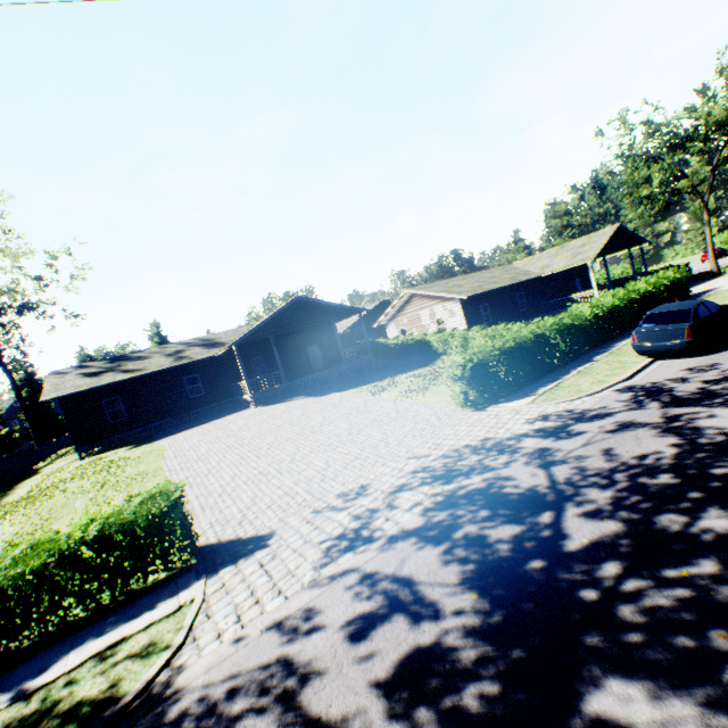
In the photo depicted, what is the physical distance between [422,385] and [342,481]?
9.19 metres

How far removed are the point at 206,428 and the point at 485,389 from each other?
651 inches

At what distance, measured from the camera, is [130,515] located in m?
7.82

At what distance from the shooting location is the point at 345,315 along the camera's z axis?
1110 inches

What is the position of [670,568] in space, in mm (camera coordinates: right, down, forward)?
(3790, 2524, 4500)

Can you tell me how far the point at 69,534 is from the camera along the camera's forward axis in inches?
281

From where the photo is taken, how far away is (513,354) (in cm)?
1455

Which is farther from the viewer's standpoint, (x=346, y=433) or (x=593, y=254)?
(x=593, y=254)

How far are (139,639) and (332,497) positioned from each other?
15.4ft

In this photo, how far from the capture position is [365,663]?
443 centimetres

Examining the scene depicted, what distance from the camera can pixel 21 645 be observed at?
668 cm

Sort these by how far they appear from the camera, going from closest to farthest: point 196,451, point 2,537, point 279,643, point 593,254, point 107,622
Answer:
point 279,643, point 107,622, point 2,537, point 196,451, point 593,254

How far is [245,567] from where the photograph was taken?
7.38m

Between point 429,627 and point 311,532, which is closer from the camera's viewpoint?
point 429,627

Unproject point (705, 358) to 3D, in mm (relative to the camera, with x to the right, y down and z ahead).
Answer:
(10968, -164, 11680)

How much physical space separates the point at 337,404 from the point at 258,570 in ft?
41.6

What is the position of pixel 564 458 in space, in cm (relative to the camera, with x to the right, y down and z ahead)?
(437, 207, 793)

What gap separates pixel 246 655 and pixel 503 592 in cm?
368

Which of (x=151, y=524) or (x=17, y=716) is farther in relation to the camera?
(x=151, y=524)

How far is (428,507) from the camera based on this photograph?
7582 mm

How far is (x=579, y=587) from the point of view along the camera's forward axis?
4.61 m

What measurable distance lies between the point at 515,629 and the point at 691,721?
1580mm

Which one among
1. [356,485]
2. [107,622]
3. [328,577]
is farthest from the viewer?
[356,485]
